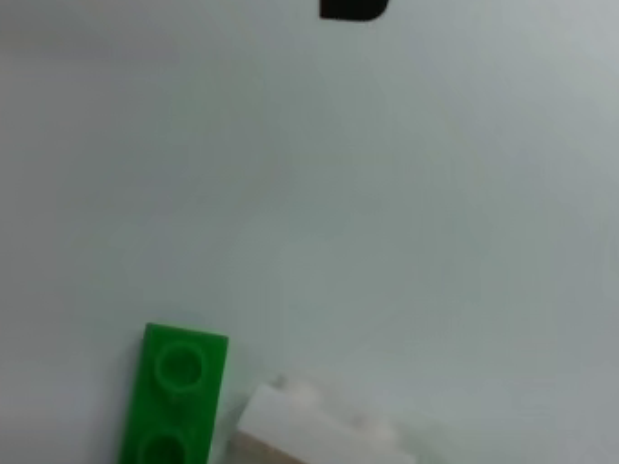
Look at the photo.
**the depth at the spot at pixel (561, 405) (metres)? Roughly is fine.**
0.21

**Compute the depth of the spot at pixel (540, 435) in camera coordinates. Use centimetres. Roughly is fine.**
21

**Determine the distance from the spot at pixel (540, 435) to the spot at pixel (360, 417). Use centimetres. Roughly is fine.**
4

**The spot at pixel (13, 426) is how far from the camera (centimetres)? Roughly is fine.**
20

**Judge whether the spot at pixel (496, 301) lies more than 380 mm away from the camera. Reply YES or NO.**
NO

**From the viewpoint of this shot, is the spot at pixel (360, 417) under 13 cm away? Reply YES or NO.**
NO

